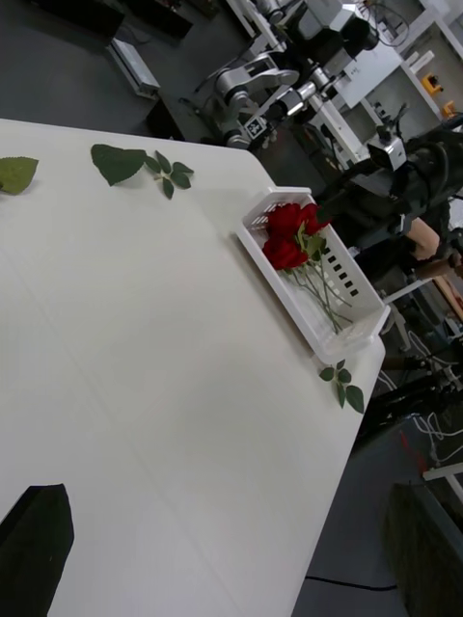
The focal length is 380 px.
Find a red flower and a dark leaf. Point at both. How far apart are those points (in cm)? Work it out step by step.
Red flower: pixel (280, 254), depth ≈ 77.8 cm
Dark leaf: pixel (115, 166), depth ≈ 60.0 cm
Difference in the image plane ≈ 30.8 cm
Depth difference = 77.8 - 60.0 = 17.8 cm
Straight-line distance = sqrt(difference in the image plane^2 + depth difference^2) = sqrt(30.8^2 + 17.8^2) = 35.6 cm
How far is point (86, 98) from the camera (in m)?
2.02
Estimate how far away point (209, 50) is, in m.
4.14
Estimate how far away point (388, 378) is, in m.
2.89
